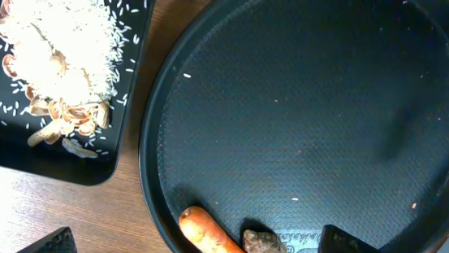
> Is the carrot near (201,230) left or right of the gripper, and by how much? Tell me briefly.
About 0.1 inches to the right.
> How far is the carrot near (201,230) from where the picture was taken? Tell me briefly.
That's 10.1 inches.
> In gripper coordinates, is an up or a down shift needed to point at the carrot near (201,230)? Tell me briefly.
Move down.
